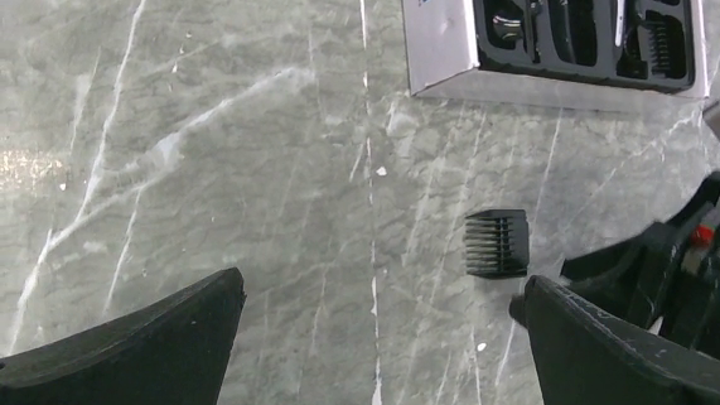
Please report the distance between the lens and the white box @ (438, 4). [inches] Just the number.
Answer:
11.2
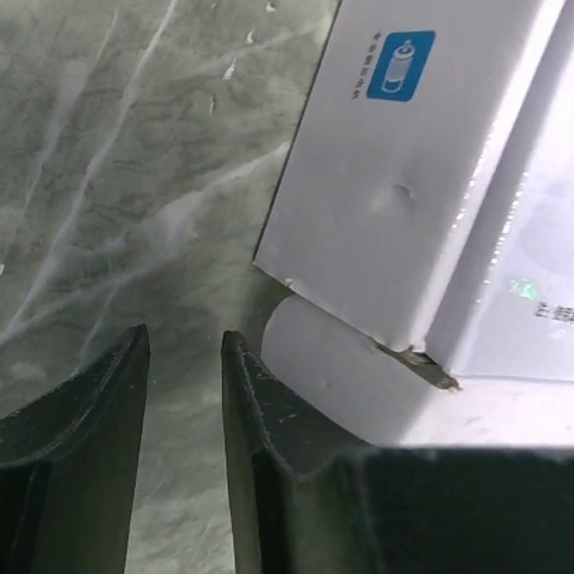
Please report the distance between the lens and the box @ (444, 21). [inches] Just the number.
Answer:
4.5
